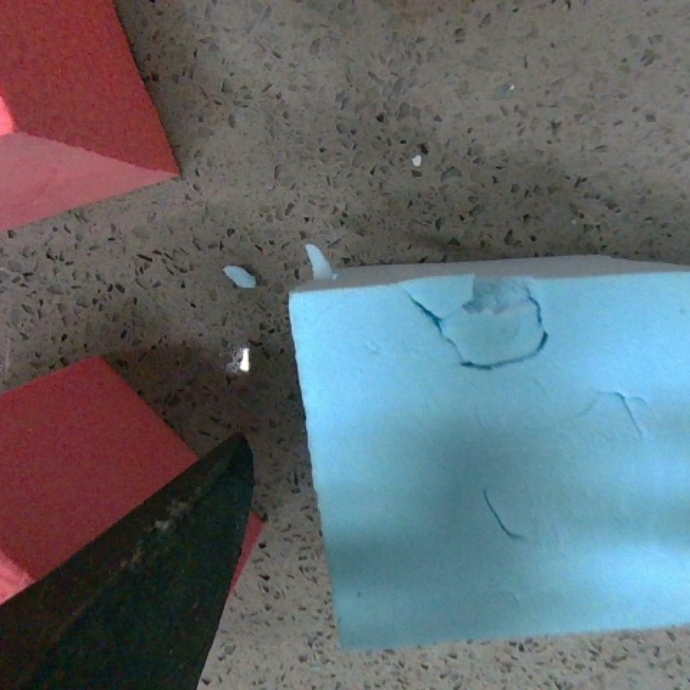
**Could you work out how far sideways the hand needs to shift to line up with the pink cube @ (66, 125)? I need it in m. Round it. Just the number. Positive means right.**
-0.07

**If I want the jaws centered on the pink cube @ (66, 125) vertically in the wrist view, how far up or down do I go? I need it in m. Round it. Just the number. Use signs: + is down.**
-0.05

